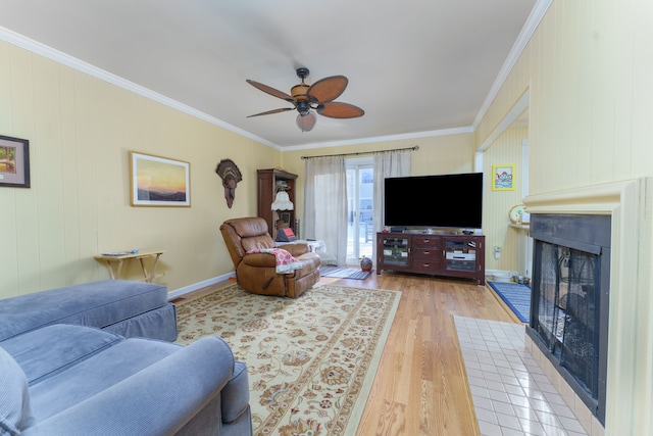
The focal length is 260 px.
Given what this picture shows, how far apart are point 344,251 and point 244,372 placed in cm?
406

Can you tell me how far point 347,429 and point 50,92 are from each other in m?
3.40

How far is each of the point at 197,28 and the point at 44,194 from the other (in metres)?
1.90

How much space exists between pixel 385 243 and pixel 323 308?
73.7 inches

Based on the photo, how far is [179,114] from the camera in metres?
3.39

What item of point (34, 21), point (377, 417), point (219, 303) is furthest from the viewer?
point (219, 303)

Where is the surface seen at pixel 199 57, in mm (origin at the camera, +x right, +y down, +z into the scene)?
(-1135, -1432, 2357)

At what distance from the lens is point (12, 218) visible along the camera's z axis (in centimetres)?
206

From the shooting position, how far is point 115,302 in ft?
5.75

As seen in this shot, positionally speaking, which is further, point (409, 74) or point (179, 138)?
point (179, 138)

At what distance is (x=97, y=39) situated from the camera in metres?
2.10

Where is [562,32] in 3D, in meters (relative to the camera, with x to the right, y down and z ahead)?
(1.34, -1.05, 1.50)

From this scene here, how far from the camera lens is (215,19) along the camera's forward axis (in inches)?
74.6

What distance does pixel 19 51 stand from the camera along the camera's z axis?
2.09 meters

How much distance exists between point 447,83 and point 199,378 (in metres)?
3.28

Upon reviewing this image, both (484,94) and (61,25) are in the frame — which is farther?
(484,94)

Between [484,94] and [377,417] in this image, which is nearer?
[377,417]

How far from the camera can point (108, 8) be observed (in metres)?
1.78

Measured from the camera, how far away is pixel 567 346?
145 cm

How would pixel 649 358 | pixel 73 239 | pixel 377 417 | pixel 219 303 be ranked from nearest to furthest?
pixel 649 358, pixel 377 417, pixel 73 239, pixel 219 303

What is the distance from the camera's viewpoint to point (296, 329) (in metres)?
2.35

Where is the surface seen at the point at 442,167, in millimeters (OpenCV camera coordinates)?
(1947, -840, 4434)

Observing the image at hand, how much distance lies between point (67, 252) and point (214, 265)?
1752mm
